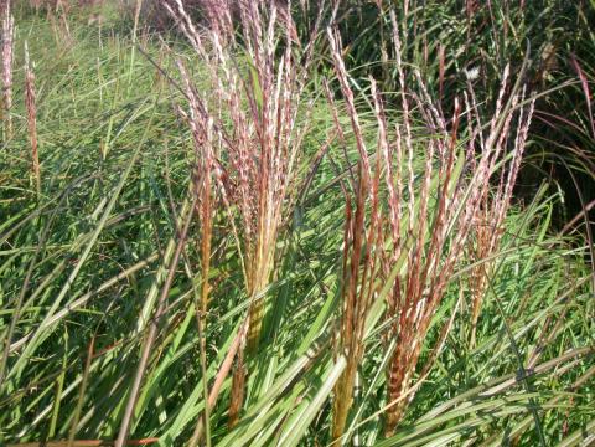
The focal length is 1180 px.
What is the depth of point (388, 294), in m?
1.02
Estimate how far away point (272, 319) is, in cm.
112.6
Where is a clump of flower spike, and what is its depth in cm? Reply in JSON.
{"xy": [412, 226], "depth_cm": 96.9}
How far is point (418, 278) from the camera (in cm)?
96.0
